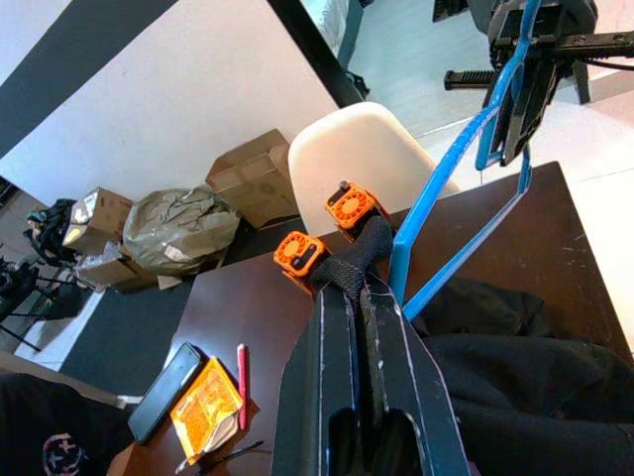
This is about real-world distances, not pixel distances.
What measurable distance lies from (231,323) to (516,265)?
19.15 inches

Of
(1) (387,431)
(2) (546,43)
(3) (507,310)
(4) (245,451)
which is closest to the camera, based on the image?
(1) (387,431)

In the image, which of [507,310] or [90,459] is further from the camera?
[90,459]

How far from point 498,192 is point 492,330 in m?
0.259

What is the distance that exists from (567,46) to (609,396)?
9.86 inches

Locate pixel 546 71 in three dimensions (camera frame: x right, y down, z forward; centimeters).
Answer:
(14.5, -10.5, 25.8)

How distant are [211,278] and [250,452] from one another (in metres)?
0.408

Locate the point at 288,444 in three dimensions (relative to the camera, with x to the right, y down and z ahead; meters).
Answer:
(-0.005, 0.033, 0.064)

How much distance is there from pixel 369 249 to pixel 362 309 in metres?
0.022

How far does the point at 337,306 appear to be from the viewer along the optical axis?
3.44 inches

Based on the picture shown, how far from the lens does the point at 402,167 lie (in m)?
0.840

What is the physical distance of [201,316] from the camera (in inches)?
31.66

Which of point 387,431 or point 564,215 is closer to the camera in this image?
point 387,431

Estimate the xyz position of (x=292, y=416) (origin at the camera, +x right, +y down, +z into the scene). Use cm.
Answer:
(-0.5, 3.0, 6.8)

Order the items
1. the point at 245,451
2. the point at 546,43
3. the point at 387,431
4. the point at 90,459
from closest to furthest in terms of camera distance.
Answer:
1. the point at 387,431
2. the point at 546,43
3. the point at 245,451
4. the point at 90,459

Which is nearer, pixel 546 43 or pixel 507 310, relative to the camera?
pixel 546 43

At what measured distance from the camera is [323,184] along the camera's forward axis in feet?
3.017

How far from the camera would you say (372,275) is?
97mm

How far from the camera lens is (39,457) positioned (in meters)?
0.721

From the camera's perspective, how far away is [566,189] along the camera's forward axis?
51.2cm

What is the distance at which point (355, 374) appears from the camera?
0.072 metres

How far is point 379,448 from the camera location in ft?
0.213

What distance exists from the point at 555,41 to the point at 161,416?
738mm
